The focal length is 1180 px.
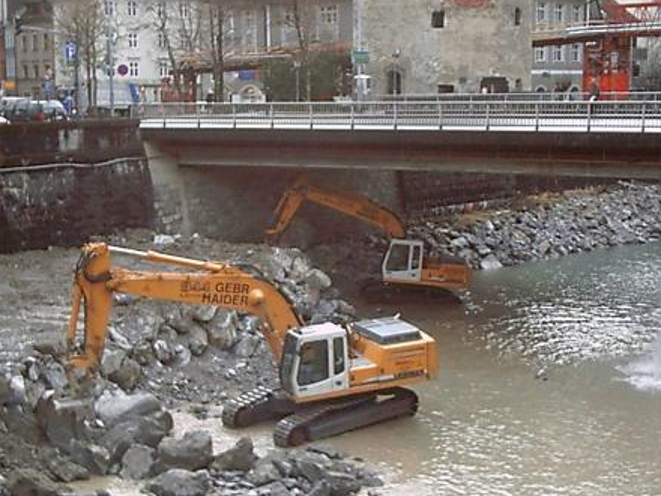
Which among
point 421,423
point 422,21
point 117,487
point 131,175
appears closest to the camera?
point 117,487

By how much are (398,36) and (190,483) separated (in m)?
36.7

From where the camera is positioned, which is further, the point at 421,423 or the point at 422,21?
the point at 422,21

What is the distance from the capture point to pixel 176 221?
39948 mm

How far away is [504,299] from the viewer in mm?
36329

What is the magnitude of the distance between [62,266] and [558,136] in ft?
46.2

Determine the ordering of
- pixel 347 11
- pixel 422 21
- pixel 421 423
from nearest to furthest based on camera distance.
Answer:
pixel 421 423 < pixel 422 21 < pixel 347 11

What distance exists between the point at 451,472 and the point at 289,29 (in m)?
53.0

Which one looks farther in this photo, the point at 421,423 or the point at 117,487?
the point at 421,423

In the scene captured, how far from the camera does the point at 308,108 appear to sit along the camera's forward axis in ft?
128

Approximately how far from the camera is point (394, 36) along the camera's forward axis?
5216 cm

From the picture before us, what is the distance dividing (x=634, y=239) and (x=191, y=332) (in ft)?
87.1

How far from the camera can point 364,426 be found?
2235 centimetres

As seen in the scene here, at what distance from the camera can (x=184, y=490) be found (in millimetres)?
17879

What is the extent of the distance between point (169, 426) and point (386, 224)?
16.8m

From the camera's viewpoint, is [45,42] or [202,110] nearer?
[202,110]

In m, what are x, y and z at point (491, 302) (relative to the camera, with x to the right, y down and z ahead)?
(4.91, 1.67, 35.88)

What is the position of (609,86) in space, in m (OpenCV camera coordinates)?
(13.37, -7.74, 56.98)

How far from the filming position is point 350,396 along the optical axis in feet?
72.4

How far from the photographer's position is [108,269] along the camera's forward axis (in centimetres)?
2158

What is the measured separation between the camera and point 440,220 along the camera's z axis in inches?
1849

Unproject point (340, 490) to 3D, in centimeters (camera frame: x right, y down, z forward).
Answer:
(16, 394, 1901)

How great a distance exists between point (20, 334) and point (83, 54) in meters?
38.2
